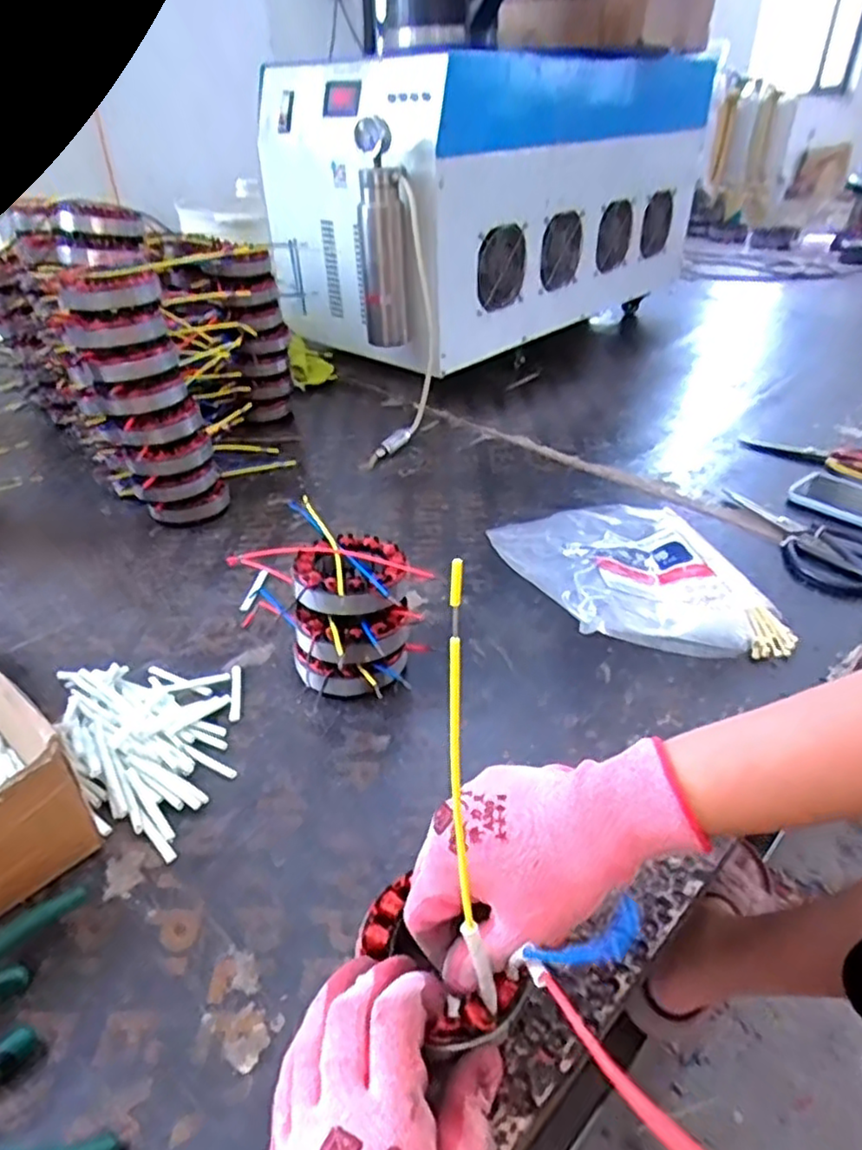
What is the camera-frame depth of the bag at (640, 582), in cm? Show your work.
Opposite edges: (486, 533), (797, 643)
Physical span parallel to the image plane ≈ 30.3 cm
Span in the image = √((797 - 486)² + (643 - 533)²) = 330 px
Focal length ≈ 680 px
Distance from the camera = focal length · physical span / span in the image = 680 · 30.3 / 330 = 62.4 cm
